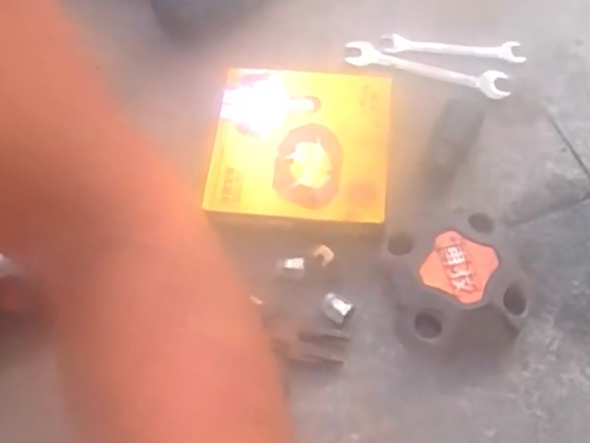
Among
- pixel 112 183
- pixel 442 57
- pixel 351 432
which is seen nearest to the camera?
pixel 112 183

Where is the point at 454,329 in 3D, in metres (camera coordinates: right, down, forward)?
(0.122, 0.083, 0.497)

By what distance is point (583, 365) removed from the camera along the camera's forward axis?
49.7cm

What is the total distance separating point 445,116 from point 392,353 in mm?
234

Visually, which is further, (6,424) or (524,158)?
(524,158)

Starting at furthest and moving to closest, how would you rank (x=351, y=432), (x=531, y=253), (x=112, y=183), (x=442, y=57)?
(x=442, y=57) > (x=531, y=253) > (x=351, y=432) > (x=112, y=183)

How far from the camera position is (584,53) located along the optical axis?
0.62 metres

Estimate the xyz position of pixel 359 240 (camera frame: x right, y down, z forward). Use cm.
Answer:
(5.1, 1.5, 52.2)

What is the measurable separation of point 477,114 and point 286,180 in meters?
0.20

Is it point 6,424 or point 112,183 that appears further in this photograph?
point 6,424

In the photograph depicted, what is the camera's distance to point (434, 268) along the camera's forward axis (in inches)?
19.74

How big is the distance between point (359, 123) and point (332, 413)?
24.4 cm

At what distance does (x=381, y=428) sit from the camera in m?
0.48

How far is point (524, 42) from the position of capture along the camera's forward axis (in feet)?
2.09

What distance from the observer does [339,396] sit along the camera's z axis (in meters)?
0.49

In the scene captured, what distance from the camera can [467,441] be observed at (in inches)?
18.73

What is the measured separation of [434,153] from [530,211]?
98 mm

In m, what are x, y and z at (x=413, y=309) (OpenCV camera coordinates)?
(0.091, 0.068, 0.501)

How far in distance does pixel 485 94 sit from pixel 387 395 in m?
0.30

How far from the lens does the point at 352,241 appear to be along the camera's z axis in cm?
52.2

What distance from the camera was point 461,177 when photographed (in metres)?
0.57

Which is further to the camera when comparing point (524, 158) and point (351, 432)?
point (524, 158)

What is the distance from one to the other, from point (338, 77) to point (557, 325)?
0.932 ft
